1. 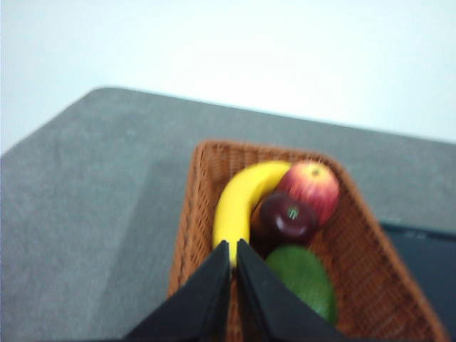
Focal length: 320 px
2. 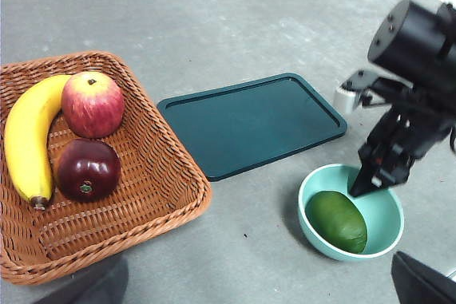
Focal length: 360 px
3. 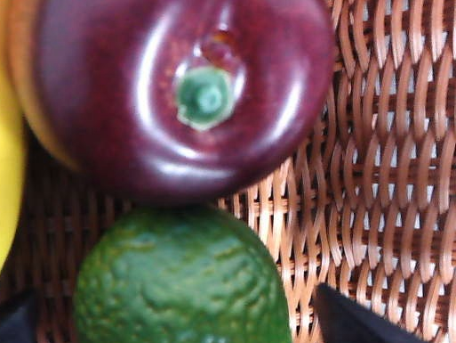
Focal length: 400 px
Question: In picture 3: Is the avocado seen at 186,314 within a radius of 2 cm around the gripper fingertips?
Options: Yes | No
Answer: No

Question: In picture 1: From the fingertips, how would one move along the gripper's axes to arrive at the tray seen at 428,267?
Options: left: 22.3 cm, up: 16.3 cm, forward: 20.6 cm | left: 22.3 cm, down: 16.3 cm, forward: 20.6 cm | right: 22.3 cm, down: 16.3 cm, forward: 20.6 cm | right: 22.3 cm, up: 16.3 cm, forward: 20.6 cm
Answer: right: 22.3 cm, down: 16.3 cm, forward: 20.6 cm

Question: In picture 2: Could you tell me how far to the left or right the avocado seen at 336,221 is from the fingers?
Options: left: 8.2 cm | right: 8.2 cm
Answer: right: 8.2 cm

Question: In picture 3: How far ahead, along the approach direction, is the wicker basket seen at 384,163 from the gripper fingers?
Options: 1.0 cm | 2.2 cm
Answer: 2.2 cm

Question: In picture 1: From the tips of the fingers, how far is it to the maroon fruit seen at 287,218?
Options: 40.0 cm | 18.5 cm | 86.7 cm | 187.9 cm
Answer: 18.5 cm

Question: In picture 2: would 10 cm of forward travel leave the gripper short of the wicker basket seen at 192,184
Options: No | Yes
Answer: Yes

